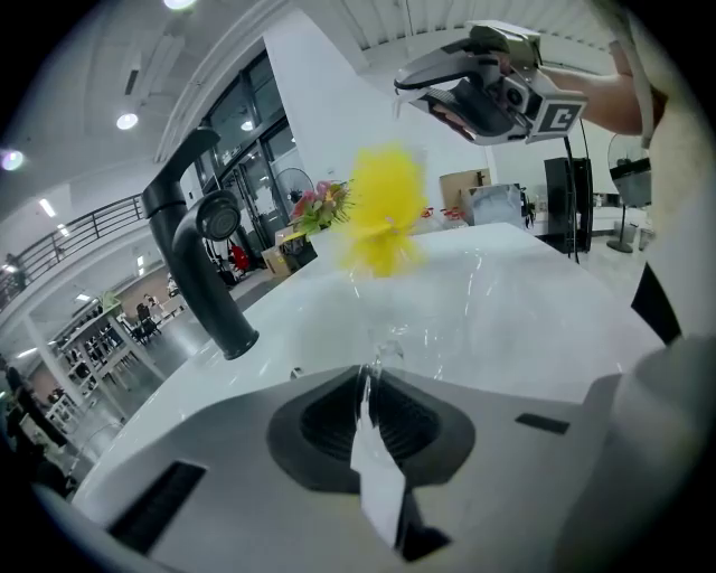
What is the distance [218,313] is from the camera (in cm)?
12.6

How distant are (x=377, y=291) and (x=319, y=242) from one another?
0.127 metres

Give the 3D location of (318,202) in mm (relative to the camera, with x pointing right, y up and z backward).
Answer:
(-64, 124, -235)

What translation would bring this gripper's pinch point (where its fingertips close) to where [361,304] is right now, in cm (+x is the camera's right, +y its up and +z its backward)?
(-0.7, 2.4, -13.3)

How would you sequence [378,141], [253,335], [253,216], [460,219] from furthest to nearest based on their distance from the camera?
[253,216] → [378,141] → [460,219] → [253,335]

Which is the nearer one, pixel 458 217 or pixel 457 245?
pixel 457 245

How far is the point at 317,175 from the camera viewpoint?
7.047ft

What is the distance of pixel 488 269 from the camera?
0.593ft

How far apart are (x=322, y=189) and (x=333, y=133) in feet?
8.004

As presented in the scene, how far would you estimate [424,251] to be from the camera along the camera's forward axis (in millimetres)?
257

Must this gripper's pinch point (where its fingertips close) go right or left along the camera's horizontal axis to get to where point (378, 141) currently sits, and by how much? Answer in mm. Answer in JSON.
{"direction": "right", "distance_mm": 210}

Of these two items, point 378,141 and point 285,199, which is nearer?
point 378,141

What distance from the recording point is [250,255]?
144.41 inches

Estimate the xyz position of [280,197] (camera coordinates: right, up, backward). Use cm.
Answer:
(-150.2, 161.8, -276.2)

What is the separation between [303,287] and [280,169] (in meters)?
3.400

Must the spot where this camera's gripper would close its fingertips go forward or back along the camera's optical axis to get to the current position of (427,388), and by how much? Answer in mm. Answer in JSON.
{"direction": "back", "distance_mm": 38}

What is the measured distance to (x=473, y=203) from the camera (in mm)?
1373

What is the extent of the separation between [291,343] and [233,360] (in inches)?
2.45

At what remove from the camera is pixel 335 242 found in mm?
260

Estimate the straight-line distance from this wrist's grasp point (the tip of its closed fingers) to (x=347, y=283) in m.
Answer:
0.147

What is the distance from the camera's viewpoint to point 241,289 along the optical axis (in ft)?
9.349

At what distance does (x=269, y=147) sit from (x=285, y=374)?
3908 mm

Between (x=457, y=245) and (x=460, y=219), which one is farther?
(x=460, y=219)

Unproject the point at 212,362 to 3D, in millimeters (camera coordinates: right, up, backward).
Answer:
(-157, -82, -134)

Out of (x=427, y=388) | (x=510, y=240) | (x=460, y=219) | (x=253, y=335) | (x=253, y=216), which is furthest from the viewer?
(x=253, y=216)

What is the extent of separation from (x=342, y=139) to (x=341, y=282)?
2.480 m

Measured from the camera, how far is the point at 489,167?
58.40 inches
